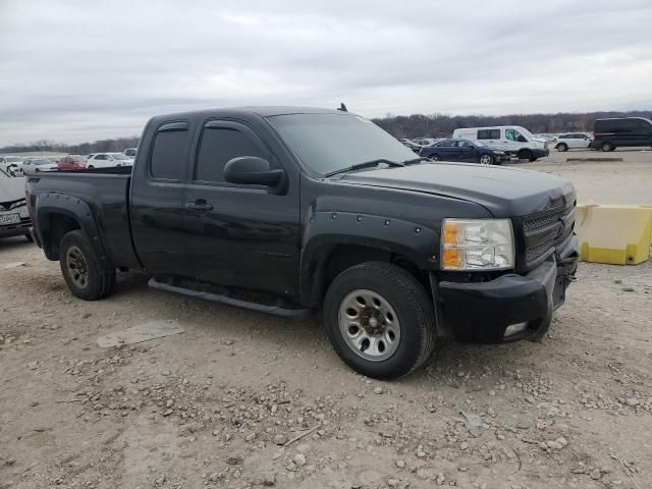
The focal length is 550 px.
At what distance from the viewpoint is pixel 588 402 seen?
133 inches

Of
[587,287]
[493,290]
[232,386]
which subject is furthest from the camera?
[587,287]

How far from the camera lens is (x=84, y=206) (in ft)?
17.8

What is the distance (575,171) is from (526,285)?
67.8 feet

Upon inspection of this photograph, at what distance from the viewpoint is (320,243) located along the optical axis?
12.3 feet

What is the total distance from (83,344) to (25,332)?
77 cm

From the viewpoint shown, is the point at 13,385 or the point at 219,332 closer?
the point at 13,385

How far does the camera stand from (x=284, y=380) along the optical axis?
152 inches

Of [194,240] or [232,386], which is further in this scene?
[194,240]

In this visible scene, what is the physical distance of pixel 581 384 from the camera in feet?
11.8

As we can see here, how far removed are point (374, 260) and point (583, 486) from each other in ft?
5.88

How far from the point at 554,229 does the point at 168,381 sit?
2909 mm

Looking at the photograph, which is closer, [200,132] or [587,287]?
[200,132]

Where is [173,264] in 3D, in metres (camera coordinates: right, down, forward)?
(-1.33, 0.17, 4.82)

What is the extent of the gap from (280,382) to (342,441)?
2.78 feet

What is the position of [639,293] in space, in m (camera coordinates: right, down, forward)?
(3.02, 0.48, 5.32)

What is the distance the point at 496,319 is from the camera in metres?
3.28

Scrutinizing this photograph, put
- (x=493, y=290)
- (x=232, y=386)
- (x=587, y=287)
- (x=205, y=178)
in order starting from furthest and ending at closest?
1. (x=587, y=287)
2. (x=205, y=178)
3. (x=232, y=386)
4. (x=493, y=290)

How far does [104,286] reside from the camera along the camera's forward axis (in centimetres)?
578

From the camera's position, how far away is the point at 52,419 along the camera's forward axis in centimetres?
349

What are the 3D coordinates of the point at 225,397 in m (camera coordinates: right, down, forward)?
(-0.67, 1.02, 3.66)

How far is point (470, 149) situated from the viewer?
2647 cm

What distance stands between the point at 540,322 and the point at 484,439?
0.85 m
